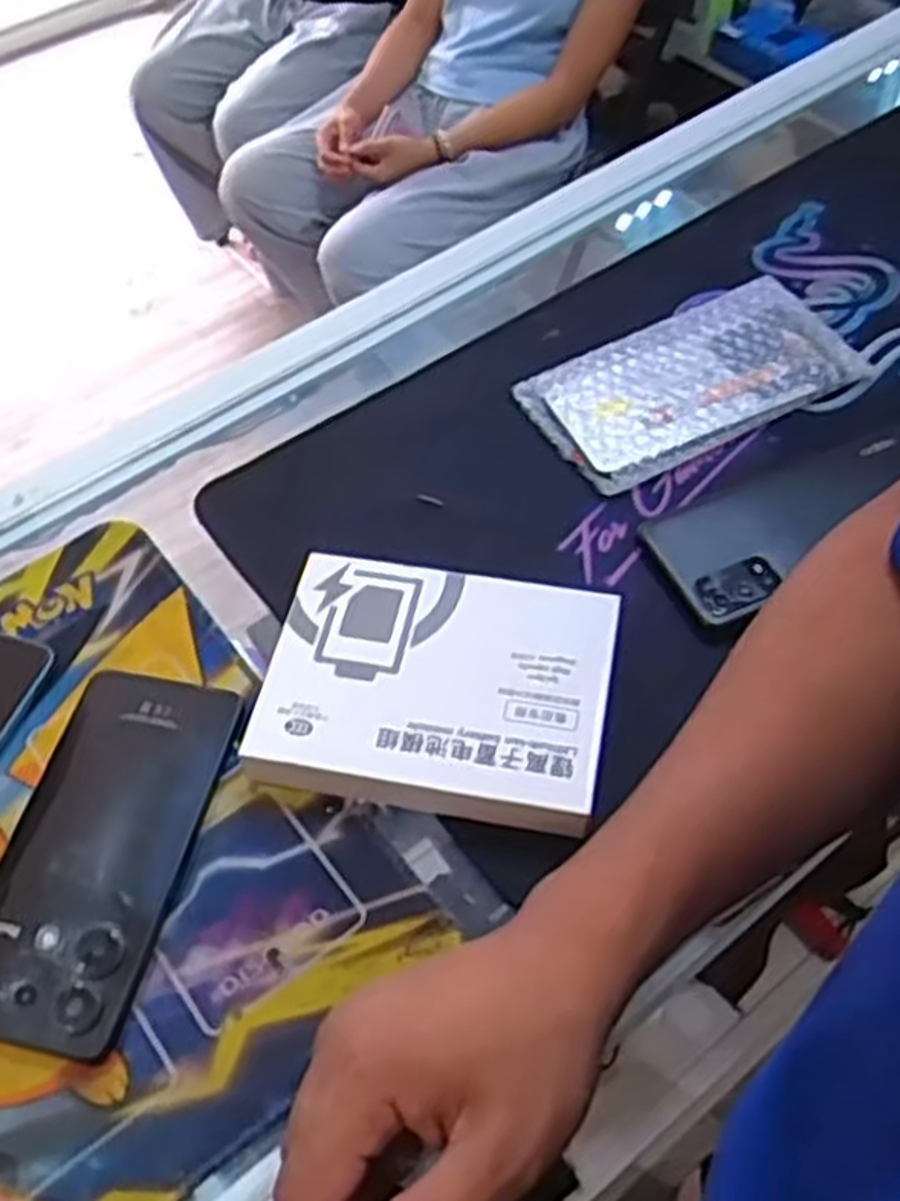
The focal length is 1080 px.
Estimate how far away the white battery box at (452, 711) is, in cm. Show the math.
Edge pixels: (266, 669), (604, 716)
Physical size ≈ 15.1 cm
Size in the image = √((604 - 266)² + (716 - 669)²) = 341 px
Depth = focal length · physical size / size in the image = 1080 · 15.1 / 341 = 47.8 cm
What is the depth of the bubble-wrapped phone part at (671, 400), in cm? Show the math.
Edge pixels: (552, 445), (820, 319)
Physical size ≈ 16.3 cm
Size in the image = √((820 - 552)² + (445 - 319)²) = 296 px
Depth = focal length · physical size / size in the image = 1080 · 16.3 / 296 = 59.5 cm
